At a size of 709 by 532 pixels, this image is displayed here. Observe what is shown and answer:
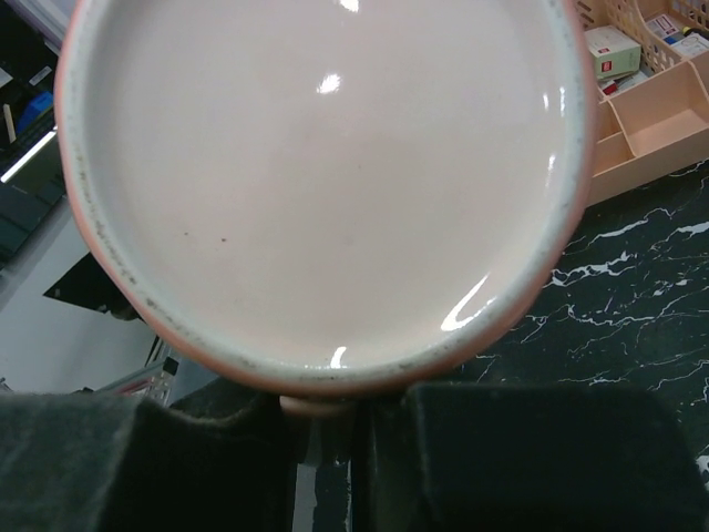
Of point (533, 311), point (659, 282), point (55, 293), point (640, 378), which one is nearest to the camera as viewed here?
point (640, 378)

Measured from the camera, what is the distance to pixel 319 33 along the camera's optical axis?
84 millimetres

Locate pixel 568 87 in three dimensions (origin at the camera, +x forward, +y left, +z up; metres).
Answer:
(0.076, -0.037, 0.032)

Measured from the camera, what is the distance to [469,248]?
79 millimetres

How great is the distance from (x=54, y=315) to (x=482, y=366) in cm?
225.5

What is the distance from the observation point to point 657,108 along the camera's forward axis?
50.1cm

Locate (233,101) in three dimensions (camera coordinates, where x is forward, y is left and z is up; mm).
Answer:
(84, 24, 33)

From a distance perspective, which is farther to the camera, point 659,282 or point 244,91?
point 659,282

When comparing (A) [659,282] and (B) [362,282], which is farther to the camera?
(A) [659,282]

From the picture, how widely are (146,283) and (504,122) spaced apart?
0.071 meters

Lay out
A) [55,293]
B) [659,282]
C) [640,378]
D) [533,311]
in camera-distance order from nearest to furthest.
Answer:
[640,378] → [659,282] → [533,311] → [55,293]

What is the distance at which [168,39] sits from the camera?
8.3 centimetres

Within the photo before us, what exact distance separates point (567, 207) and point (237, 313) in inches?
2.40

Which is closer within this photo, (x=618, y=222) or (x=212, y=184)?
(x=212, y=184)

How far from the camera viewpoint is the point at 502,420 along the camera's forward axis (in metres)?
0.036

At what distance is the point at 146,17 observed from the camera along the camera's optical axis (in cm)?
8.1

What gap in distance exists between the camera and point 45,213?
2.183m

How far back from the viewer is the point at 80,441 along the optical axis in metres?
0.034

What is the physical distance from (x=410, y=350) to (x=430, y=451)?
0.130 ft

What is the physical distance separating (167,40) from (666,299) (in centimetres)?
47.5

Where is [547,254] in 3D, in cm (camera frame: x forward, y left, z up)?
(7.5, -3.3, 0.3)

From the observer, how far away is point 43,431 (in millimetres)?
35

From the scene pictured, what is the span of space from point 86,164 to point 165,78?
0.022m
